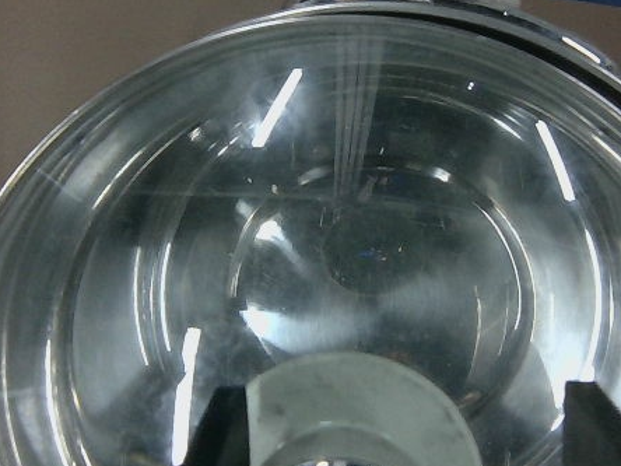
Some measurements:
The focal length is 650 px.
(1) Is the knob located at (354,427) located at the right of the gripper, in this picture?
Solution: no
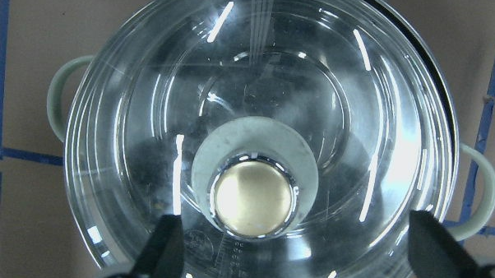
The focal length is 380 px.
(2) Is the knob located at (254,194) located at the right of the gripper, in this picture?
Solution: no
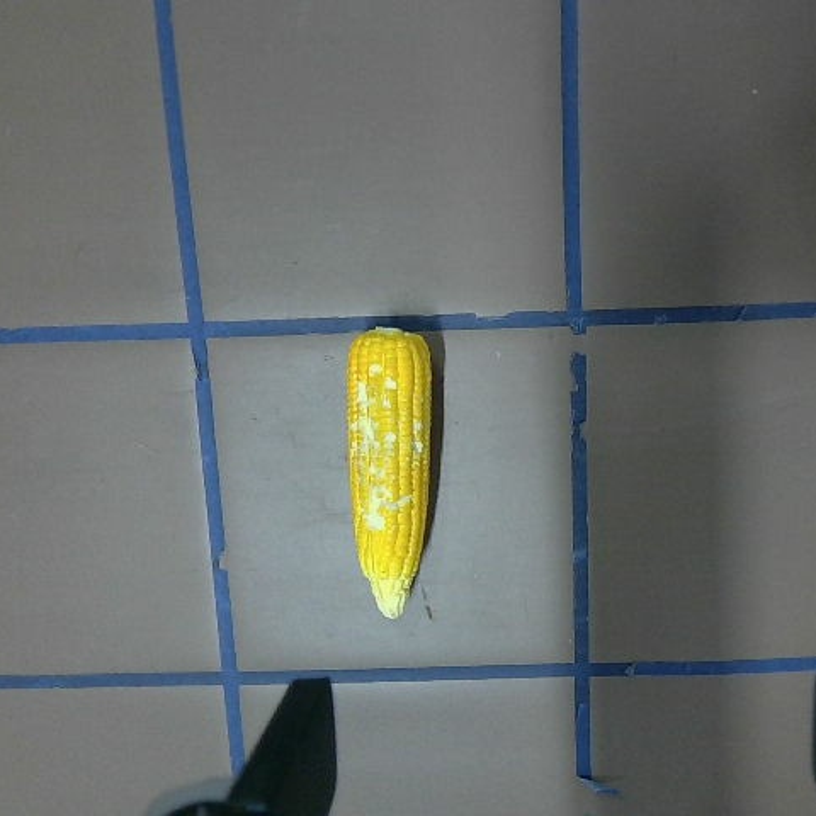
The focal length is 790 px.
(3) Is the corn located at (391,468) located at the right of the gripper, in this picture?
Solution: no
